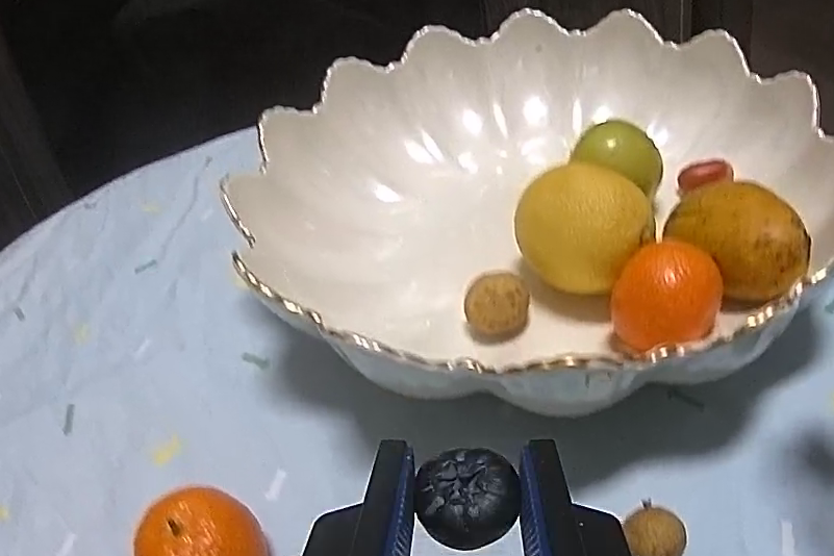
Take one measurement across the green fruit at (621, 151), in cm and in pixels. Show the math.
Real size ≈ 4.2 cm
Endpoints: (582, 134), (662, 170)
Size in pixels = √((662 - 582)² + (170 - 134)²) = 88 px
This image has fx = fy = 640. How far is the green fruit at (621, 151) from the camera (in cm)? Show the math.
Depth = focal length · real size / size in pixels = 640 · 4.2 / 88 = 30.5 cm
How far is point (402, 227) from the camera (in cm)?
33.0
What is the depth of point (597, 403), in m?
0.199
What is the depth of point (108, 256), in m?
0.354
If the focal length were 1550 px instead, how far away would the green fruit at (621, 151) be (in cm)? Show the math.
Depth = focal length · real size / size in pixels = 1550 · 4.2 / 88 = 74.0 cm
